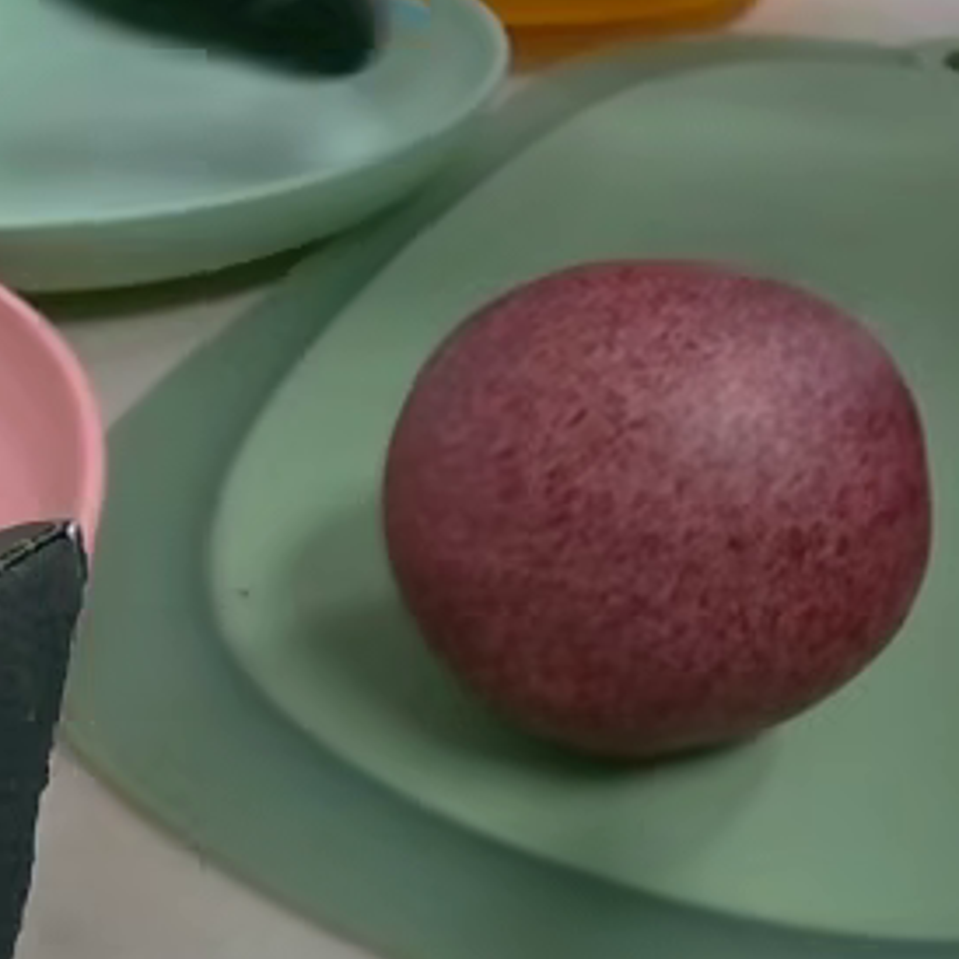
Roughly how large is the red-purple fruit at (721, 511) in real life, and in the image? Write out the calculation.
Real size ≈ 6.1 cm
Opposite edges: (383, 511), (929, 511)
Size in pixels = 929 − 383 = 546 px
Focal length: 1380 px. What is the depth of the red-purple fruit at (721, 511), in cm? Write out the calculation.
Distance from the camera = focal length × real size / size in pixels = 1380 × 6.1 / 546 = 15.4 cm
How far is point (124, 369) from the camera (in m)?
0.240
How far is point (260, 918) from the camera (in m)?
0.153
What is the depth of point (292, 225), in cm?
26.5
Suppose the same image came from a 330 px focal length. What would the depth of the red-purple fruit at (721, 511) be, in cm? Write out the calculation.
Distance from the camera = focal length × real size / size in pixels = 330 × 6.1 / 546 = 3.7 cm
